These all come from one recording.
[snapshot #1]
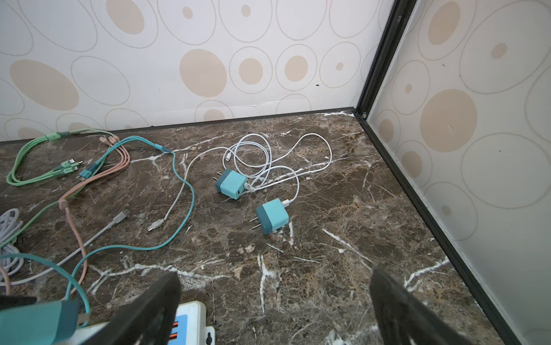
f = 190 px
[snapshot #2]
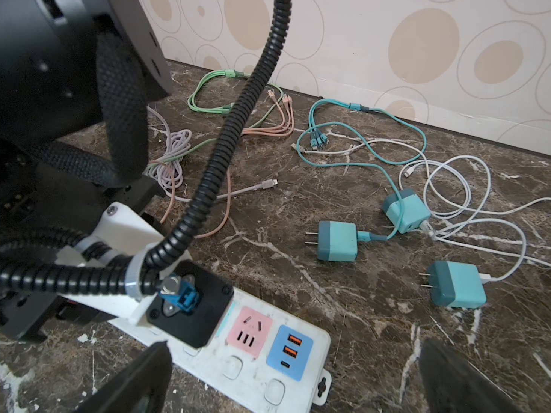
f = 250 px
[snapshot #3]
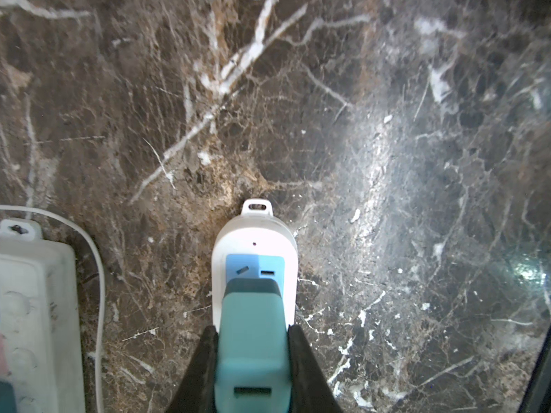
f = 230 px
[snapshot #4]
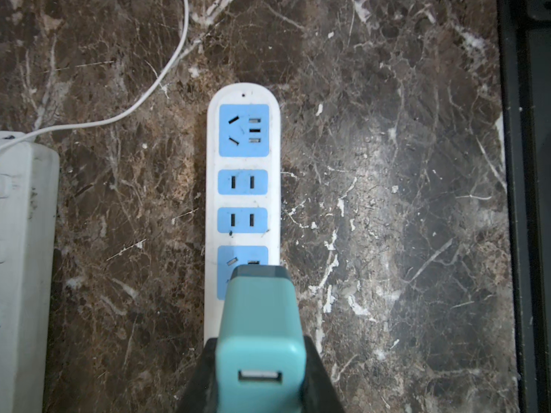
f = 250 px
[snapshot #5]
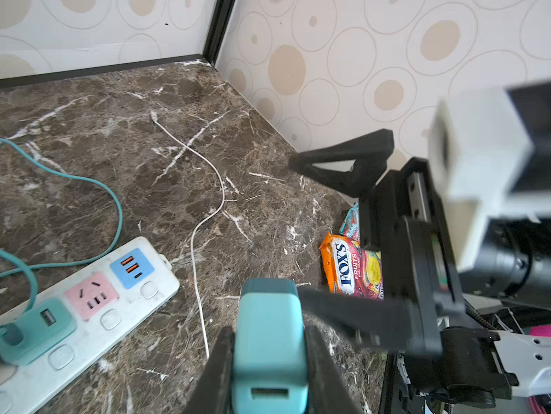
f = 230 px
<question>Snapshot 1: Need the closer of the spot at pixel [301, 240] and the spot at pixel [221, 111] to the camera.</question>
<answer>the spot at pixel [301, 240]</answer>
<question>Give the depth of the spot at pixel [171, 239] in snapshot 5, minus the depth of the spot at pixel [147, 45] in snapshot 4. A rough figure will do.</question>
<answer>13 centimetres</answer>
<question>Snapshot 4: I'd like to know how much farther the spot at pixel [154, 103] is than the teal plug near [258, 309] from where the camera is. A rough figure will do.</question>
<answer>about 12 centimetres</answer>
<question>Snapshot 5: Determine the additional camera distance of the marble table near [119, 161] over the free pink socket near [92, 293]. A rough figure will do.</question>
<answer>about 11 centimetres</answer>
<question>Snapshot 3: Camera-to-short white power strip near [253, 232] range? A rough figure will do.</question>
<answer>about 13 centimetres</answer>
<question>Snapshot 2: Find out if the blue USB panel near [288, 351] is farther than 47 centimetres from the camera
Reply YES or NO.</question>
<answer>NO</answer>
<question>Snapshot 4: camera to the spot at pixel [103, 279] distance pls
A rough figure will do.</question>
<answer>about 18 centimetres</answer>
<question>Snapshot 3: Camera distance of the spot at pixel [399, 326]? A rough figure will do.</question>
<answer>about 18 centimetres</answer>
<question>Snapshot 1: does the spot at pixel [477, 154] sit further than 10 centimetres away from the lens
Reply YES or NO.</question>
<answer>YES</answer>
